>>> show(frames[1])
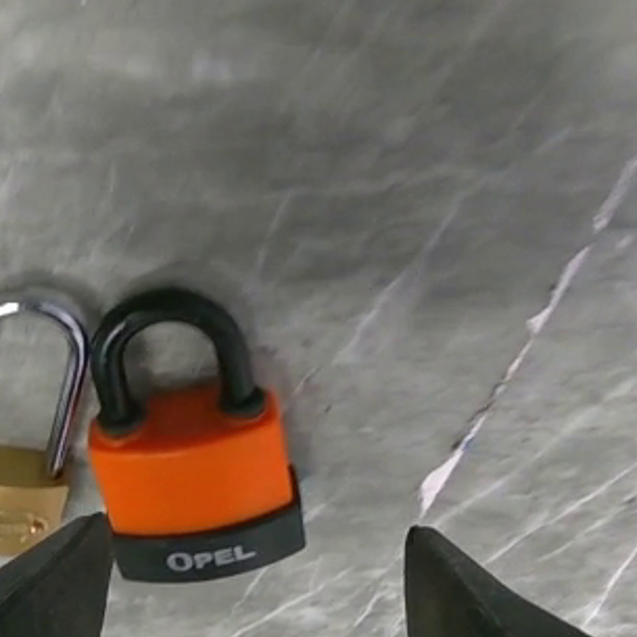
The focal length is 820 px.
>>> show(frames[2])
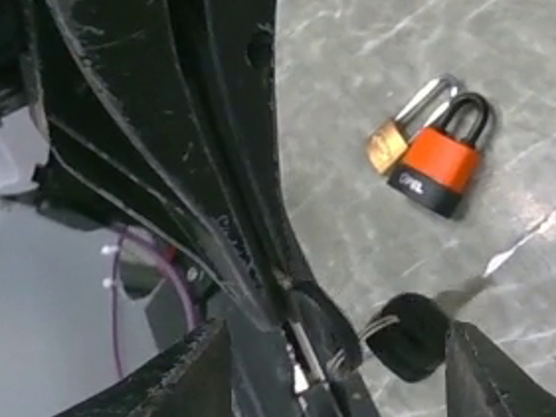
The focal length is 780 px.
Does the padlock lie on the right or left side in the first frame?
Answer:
Left
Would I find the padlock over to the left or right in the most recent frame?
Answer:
Right
